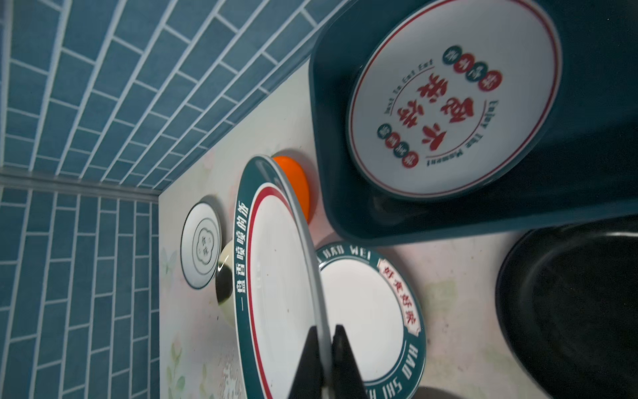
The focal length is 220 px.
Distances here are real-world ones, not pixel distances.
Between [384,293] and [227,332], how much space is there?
0.34m

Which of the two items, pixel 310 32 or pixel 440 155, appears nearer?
pixel 440 155

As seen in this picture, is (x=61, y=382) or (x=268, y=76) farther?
(x=61, y=382)

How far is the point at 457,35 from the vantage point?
0.23 metres

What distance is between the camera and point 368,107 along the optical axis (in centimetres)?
28.6

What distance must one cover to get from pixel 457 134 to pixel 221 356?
0.53 metres

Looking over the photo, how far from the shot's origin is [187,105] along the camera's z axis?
0.45 metres

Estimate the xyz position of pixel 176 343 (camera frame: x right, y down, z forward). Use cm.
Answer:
(-36.8, 31.6, 55.8)

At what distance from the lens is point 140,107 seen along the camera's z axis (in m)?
0.43

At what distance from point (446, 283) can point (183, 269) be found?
55.7 centimetres

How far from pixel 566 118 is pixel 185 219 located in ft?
2.17

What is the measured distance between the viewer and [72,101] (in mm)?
395

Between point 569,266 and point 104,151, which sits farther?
point 104,151

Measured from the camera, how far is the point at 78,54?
0.33 m

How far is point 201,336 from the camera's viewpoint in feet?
1.62

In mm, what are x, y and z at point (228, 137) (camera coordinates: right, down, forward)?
(-215, -150, 505)

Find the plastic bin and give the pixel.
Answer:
(431,220)

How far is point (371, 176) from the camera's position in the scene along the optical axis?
26.4cm
